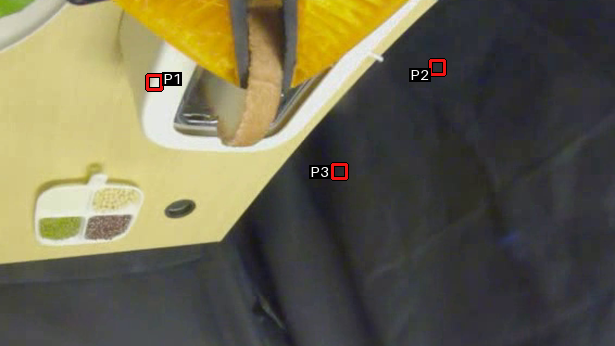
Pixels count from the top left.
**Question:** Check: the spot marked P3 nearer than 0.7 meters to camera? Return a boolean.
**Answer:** False

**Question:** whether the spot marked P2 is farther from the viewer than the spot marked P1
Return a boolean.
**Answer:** True

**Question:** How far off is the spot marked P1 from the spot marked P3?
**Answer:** 0.678 meters.

